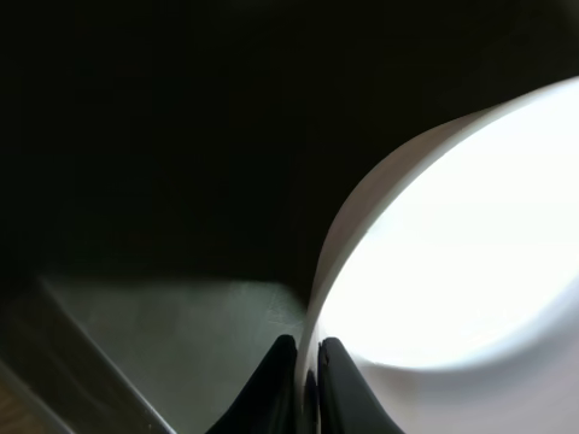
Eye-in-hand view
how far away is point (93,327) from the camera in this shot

4.6 in.

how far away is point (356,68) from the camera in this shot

4.0 in.

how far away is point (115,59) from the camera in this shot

3.8 in.

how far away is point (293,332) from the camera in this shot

4.9 in.

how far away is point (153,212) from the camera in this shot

4.3 in.

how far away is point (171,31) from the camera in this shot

3.8 in.

